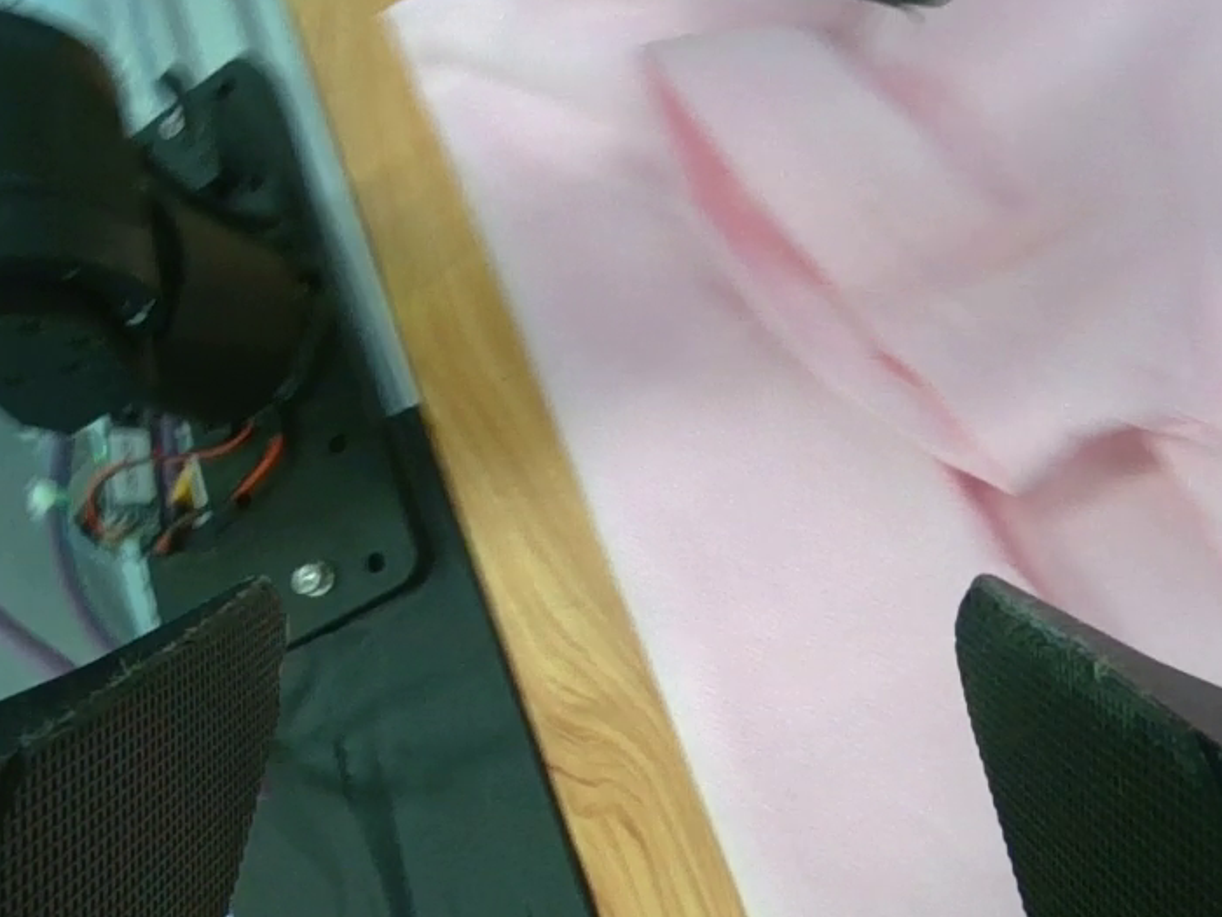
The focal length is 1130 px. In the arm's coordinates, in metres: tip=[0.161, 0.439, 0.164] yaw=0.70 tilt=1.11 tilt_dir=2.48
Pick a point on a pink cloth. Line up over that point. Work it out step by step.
Pink cloth: pixel (1146, 285)
Where the gripper would land: (868, 632)
Offset right in the image: about 0.070 m
Offset up in the image: about 0.080 m
Image right, in the arm's axes = (cos(yaw), sin(yaw)) = (cos(0.70), sin(0.70)) = (0.765, 0.644)
Image up, in the arm's axes = (-sin(yaw), cos(yaw)) = (-0.644, 0.765)
Move = offset right * image right + offset up * image up = 0.070 * (0.765, 0.644) + 0.080 * (-0.644, 0.765) = (0.002, 0.106) m
Target = tip + move = (0.161, 0.439) + (0.002, 0.106) = (0.163, 0.545) m
Length of the move = sqrt(0.002^2 + 0.106^2) = 0.106 m
Already lined up (within 0.02 m)? 0.106 >= 0.02, so no
